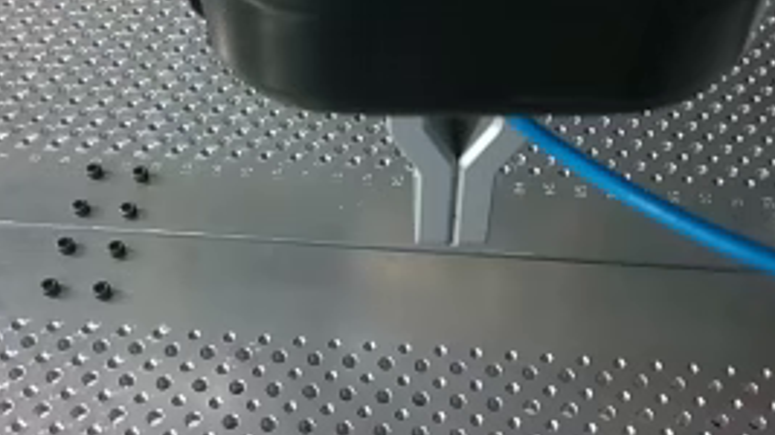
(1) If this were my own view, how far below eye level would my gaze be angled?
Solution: around 52 deg
